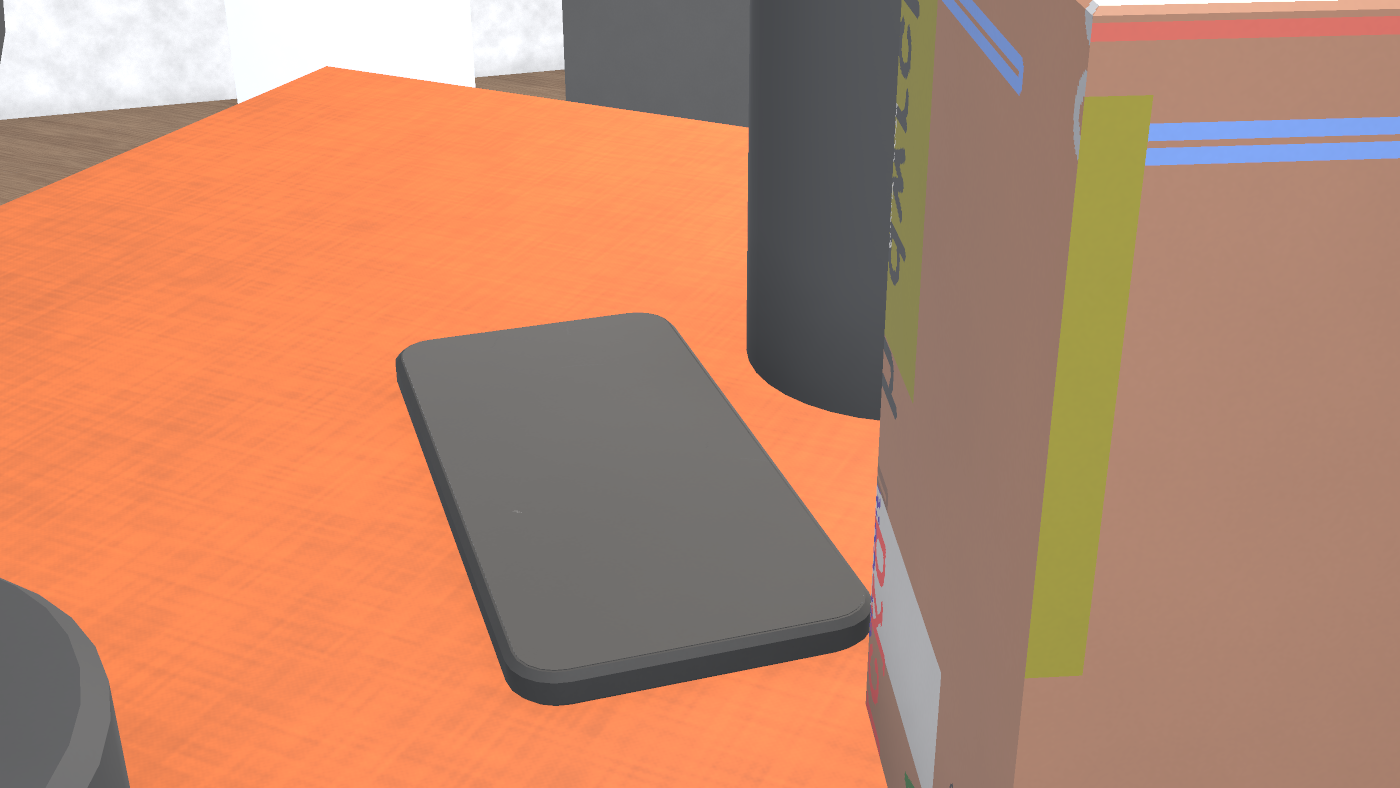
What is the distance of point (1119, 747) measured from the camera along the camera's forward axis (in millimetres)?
211

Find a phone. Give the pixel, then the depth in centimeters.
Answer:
[619,511], 37.8 centimeters

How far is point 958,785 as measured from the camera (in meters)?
0.25

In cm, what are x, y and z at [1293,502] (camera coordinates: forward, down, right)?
(19.7, 1.3, 6.9)

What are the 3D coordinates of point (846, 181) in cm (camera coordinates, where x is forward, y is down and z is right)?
(40.8, -5.1, 3.5)

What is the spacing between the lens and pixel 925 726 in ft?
0.88

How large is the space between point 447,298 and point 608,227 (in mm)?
72

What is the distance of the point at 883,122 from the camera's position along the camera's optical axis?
0.40 meters

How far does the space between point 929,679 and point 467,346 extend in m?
0.22

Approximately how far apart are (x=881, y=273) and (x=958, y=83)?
0.614 ft

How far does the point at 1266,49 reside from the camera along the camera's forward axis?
0.563 ft

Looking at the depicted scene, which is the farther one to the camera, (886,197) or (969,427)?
(886,197)

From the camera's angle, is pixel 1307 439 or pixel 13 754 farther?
pixel 13 754

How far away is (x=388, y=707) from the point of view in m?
0.33

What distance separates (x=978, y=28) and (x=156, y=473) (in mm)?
264

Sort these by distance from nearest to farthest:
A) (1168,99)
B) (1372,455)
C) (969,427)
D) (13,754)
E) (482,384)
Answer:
(1168,99) < (1372,455) < (969,427) < (13,754) < (482,384)

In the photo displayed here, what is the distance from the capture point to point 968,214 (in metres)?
0.23

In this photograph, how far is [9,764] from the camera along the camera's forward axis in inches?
10.27
